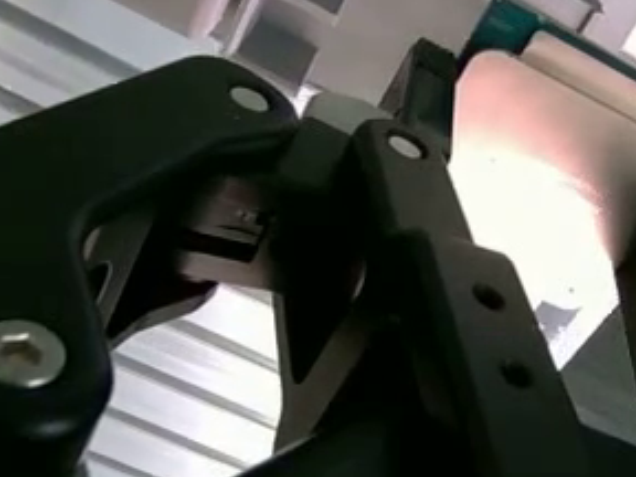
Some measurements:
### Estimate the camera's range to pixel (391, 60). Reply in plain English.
It's about 14.2 inches away.

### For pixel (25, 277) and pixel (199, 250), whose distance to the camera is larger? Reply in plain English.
Probably pixel (199, 250).

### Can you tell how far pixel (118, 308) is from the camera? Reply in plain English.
I'd say 4.3 inches.

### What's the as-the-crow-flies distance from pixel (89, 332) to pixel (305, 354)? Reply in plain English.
About 1.6 inches, straight-line.

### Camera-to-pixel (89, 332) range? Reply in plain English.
Around 2.9 inches.

